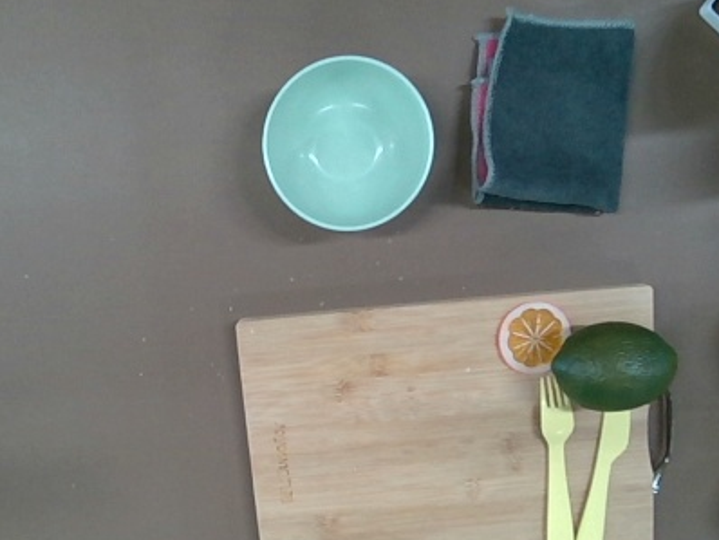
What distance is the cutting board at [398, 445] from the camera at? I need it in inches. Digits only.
22.4

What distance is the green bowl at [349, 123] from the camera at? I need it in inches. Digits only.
20.7

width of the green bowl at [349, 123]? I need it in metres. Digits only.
0.119

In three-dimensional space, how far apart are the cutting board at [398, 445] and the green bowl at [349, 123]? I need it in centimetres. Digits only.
25.7

